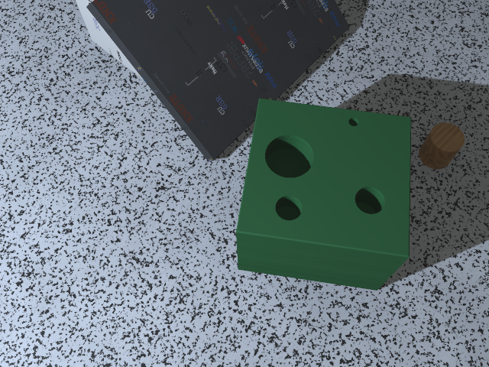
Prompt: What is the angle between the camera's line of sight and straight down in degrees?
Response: 26°

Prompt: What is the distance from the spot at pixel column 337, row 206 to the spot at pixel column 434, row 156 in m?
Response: 0.100 metres

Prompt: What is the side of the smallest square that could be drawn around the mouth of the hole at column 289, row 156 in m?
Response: 0.023 metres

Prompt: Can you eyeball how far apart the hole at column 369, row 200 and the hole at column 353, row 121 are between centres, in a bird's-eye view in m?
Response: 0.043 metres

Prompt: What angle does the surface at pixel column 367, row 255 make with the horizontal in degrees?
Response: 90°

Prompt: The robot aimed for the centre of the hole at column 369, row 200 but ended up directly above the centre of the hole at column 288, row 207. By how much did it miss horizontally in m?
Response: 0.038 metres

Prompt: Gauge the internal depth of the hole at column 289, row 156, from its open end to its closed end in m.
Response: 0.013 metres

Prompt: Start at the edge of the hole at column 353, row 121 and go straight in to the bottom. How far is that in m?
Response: 0.004 metres

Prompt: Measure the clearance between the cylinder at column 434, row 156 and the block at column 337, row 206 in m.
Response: 0.026 metres

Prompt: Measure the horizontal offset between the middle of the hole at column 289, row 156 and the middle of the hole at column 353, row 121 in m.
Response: 0.038 metres

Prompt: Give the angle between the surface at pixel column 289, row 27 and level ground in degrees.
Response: 42°

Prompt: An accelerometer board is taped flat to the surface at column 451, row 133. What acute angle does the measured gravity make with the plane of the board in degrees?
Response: 90°

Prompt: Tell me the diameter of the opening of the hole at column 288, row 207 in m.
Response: 0.012 metres

